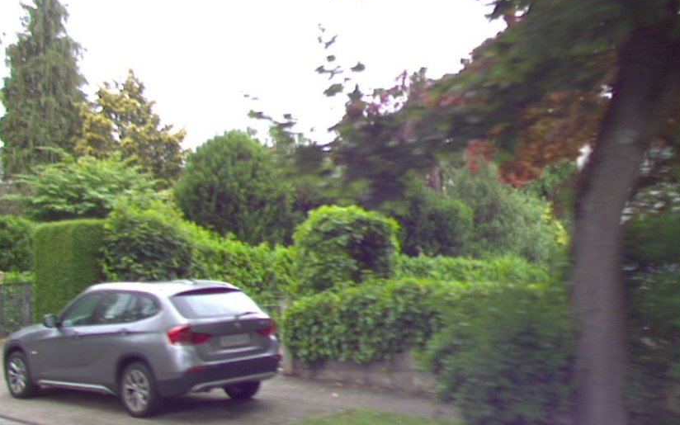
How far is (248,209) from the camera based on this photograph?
19.7 m

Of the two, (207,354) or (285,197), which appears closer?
(207,354)

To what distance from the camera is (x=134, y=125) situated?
45014 mm

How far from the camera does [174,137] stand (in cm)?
4275

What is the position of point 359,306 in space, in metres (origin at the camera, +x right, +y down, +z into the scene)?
(0.28, 1.31, 11.70)

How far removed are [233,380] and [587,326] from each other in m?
4.75

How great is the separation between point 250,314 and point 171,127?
1450 inches

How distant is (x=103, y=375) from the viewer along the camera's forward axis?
9.94 metres

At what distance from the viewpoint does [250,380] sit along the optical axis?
9.70m

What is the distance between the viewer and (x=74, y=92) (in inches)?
1745

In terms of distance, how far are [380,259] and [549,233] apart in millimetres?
17029

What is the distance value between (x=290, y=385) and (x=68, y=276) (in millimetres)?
6720

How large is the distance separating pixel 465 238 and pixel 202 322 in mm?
17027

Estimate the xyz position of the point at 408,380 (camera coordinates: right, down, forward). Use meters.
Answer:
(0.94, 2.22, 11.10)

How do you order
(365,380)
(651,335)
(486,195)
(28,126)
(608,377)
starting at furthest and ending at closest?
(28,126) > (486,195) > (365,380) > (651,335) > (608,377)

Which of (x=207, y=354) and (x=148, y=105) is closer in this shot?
(x=207, y=354)

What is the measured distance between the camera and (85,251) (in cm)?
1659

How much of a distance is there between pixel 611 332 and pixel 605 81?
1831 millimetres

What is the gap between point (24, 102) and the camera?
144 ft

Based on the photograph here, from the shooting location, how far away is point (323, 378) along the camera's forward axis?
1223 centimetres

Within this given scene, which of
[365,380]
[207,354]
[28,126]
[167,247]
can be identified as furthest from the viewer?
[28,126]

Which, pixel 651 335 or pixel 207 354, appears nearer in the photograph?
pixel 651 335

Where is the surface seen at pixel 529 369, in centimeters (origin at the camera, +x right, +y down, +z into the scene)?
(138, 111, 590)
